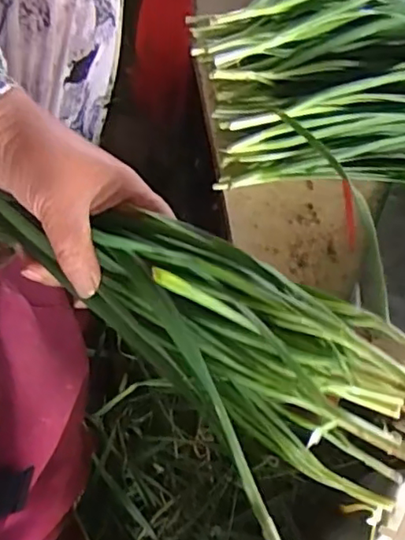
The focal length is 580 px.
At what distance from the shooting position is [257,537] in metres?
0.65

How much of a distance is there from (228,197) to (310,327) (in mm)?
249

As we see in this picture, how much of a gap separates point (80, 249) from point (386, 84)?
310mm

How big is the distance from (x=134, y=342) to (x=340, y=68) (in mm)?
318

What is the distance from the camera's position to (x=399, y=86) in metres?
0.52

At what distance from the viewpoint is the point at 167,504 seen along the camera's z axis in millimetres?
638

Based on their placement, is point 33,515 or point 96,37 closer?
point 33,515

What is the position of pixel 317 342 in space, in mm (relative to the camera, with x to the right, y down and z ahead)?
(63, 41, 319)

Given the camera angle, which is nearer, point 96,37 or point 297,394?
point 297,394

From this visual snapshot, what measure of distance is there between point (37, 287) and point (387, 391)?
0.997 feet

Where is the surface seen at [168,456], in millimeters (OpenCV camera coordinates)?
(-38, 207, 624)

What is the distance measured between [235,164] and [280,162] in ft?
0.13

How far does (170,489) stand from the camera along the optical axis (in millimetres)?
640

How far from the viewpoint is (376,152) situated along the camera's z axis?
1.741ft

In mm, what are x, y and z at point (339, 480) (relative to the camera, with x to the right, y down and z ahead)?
(78, 121, 320)

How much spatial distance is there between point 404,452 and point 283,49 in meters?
0.37

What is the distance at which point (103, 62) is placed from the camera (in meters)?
0.51

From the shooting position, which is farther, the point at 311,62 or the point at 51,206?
the point at 311,62

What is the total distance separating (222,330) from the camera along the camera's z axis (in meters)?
0.33

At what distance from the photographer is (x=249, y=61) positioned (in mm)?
520

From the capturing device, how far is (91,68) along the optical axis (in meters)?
0.50

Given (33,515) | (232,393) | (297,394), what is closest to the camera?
(297,394)

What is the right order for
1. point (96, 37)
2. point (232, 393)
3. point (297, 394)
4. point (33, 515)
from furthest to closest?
point (96, 37) > point (33, 515) > point (232, 393) > point (297, 394)
